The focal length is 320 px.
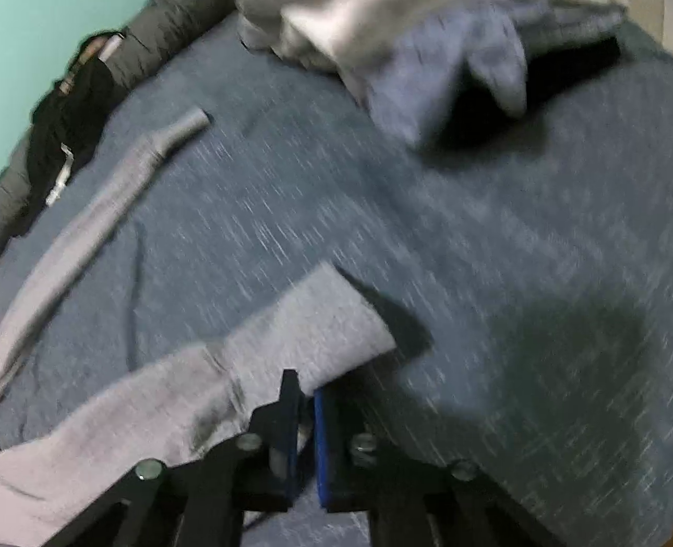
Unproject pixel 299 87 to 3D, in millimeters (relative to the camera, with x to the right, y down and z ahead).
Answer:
(-34, -197, 296)

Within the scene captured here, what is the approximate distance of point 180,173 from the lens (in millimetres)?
315

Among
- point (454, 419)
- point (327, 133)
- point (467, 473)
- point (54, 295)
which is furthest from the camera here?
point (54, 295)

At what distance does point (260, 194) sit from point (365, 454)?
0.688ft

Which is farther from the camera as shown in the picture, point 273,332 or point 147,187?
point 147,187

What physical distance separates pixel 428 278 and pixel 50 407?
43.1 centimetres

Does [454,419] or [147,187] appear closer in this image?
[454,419]

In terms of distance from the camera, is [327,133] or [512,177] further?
[327,133]

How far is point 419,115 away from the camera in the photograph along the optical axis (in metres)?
0.12

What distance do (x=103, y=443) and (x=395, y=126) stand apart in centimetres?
25.2

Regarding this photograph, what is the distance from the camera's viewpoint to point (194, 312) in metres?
0.22

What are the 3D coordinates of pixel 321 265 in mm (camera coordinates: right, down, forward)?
(-8, -4, 168)

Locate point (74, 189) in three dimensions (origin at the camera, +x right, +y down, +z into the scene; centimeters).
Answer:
(-54.6, -19.5, 49.6)

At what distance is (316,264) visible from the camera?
0.19 metres

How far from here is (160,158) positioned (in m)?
0.33

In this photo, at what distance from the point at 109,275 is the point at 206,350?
223mm

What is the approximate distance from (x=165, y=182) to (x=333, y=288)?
280 millimetres

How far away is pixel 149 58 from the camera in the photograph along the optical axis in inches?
22.90

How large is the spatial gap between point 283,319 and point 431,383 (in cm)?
7.8

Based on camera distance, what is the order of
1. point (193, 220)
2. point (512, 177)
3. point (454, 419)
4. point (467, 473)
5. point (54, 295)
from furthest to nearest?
1. point (54, 295)
2. point (193, 220)
3. point (512, 177)
4. point (454, 419)
5. point (467, 473)

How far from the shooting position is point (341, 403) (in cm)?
9.9

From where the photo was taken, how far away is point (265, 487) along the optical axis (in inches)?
2.47

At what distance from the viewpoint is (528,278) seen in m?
0.13
